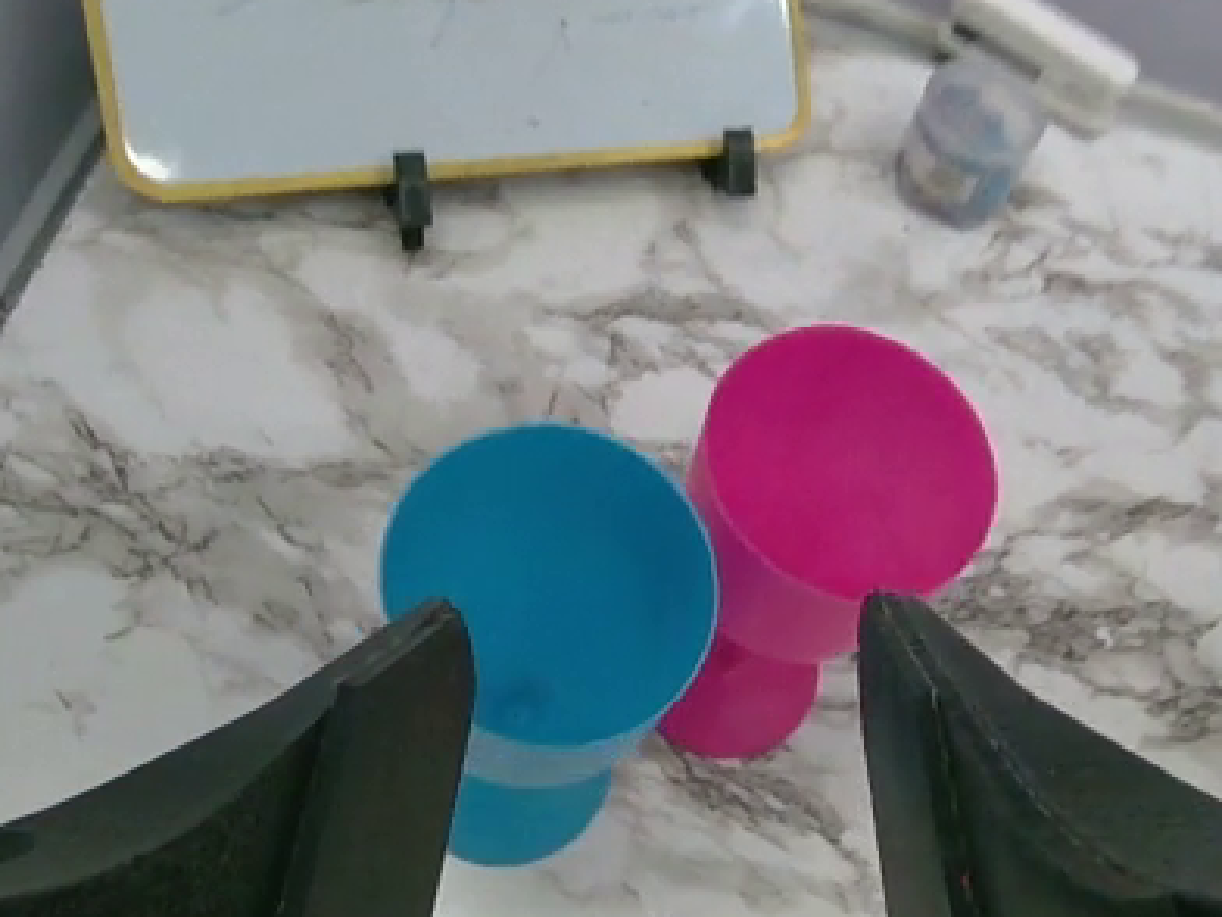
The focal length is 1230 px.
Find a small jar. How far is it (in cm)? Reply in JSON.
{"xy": [977, 126], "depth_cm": 55.9}
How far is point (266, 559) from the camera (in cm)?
44.8
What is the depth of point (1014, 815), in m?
0.081
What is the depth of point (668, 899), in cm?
42.2
